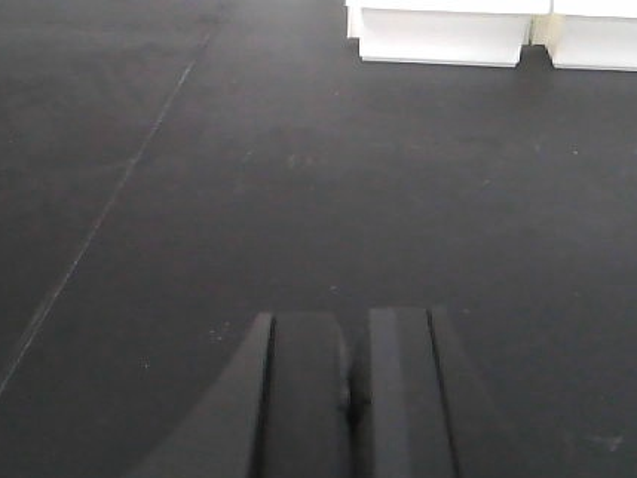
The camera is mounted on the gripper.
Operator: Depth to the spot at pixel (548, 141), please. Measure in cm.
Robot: 48.4cm
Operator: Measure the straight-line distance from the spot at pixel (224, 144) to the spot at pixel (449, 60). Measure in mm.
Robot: 217mm
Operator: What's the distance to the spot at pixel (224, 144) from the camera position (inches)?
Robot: 18.7in
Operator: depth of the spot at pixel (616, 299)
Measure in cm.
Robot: 35.8cm
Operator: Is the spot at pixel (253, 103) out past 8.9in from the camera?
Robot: yes
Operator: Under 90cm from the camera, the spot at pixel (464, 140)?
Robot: yes
